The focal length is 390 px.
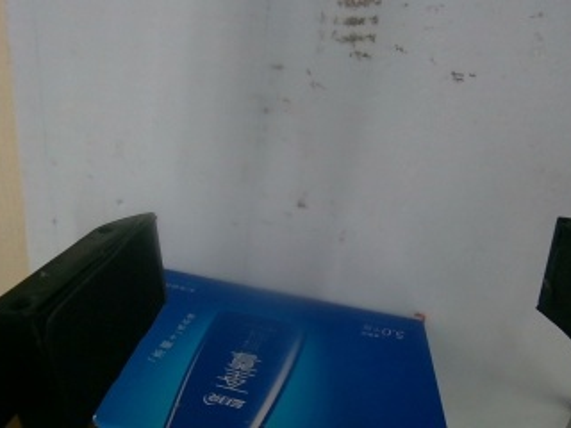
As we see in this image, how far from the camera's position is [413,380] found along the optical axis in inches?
9.65

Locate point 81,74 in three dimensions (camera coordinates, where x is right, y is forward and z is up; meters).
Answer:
(-0.157, 0.309, 0.108)

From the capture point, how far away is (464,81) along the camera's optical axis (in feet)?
0.845

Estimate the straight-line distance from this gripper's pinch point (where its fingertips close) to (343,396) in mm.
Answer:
152

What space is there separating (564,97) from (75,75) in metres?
0.358

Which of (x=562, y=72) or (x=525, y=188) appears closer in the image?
(x=562, y=72)

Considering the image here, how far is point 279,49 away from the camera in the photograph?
27.5 centimetres

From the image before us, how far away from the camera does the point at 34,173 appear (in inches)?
13.51

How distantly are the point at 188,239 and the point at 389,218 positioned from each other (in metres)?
0.168

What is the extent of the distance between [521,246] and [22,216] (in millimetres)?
423

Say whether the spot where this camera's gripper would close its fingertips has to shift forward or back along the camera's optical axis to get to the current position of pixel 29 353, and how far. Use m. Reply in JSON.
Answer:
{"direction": "back", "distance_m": 0.052}

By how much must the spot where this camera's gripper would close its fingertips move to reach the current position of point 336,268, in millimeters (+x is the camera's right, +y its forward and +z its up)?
(25, 203, -37)

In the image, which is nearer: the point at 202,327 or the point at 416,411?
the point at 416,411

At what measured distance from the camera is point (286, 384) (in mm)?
230

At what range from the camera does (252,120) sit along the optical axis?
29.4cm

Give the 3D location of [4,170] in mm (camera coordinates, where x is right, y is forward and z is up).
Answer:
(-243, 352, 38)

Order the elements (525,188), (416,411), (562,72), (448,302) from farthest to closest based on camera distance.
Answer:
(448,302) > (525,188) > (562,72) > (416,411)

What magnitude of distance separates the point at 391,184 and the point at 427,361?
0.129m

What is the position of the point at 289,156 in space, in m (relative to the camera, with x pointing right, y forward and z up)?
(0.004, 0.296, 0.044)

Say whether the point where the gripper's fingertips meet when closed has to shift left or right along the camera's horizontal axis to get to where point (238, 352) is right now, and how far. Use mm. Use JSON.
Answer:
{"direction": "left", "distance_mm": 48}

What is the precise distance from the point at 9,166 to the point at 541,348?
47.5cm

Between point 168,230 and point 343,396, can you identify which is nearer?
point 343,396

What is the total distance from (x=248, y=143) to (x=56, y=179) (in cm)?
17.3

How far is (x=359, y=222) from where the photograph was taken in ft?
0.987

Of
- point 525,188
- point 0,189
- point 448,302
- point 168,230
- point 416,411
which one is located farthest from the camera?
point 0,189

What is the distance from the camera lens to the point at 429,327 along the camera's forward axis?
0.316 metres

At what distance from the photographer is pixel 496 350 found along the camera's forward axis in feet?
1.018
